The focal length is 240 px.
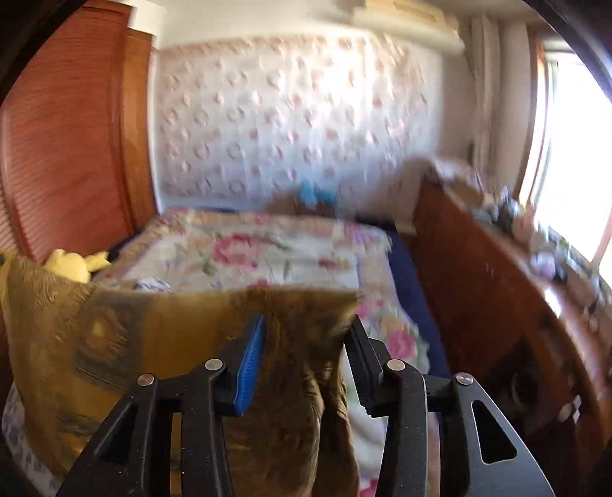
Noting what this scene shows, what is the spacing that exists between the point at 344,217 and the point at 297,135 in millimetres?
787

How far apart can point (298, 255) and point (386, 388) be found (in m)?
1.008

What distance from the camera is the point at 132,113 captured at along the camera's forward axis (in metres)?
1.226

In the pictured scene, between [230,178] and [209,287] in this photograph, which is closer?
[209,287]

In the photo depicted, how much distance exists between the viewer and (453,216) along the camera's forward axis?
4.282 feet

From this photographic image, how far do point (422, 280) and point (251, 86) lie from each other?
6.576ft

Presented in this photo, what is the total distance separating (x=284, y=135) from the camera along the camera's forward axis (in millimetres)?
1657

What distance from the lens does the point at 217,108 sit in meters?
1.516

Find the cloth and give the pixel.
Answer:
(134,337)

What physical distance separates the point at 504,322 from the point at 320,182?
5.375 feet

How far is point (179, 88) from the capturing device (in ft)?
4.539

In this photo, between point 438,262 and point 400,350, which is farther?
point 438,262

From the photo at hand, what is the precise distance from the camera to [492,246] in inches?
36.98

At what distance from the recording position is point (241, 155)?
1751 mm

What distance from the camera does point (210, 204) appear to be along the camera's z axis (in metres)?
1.985

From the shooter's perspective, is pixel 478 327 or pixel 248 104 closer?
pixel 478 327

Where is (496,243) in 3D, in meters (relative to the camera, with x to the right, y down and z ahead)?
(0.970, -0.085, 0.911)

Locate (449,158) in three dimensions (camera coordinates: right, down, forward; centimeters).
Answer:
(124.3, -87.9, 163.3)
